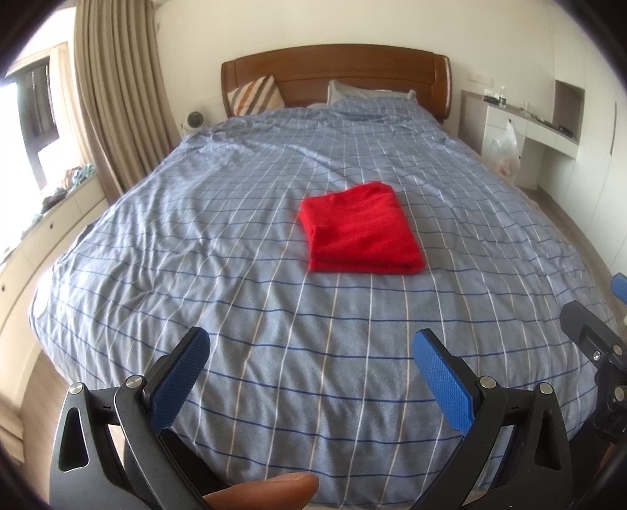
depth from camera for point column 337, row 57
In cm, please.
129.7 cm
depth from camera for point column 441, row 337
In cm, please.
26.0 cm
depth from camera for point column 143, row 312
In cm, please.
32.4 cm
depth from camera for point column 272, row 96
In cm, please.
150.0 cm
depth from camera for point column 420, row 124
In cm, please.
106.3 cm
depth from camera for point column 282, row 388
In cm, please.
24.6 cm
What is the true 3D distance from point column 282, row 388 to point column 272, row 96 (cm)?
187.5 cm
